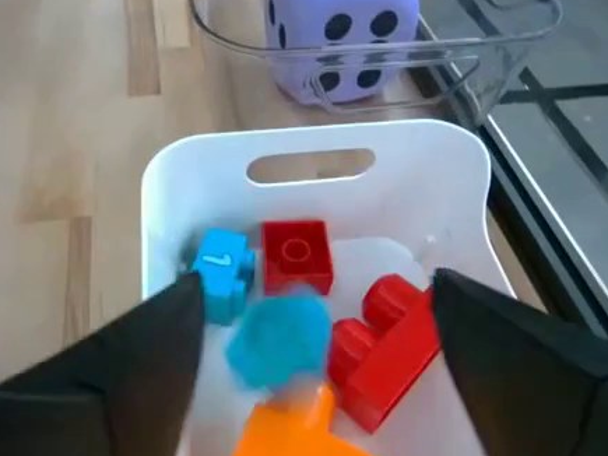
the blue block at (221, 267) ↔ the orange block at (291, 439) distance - 7.4 cm.
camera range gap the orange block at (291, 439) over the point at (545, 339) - 8.6 cm.
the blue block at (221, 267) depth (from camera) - 19.5 cm.
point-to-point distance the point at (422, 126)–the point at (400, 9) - 10.3 cm.
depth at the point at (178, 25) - 34.8 cm.
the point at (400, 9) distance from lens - 25.5 cm.
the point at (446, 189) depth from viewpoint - 20.7 cm.
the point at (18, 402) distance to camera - 4.2 cm.
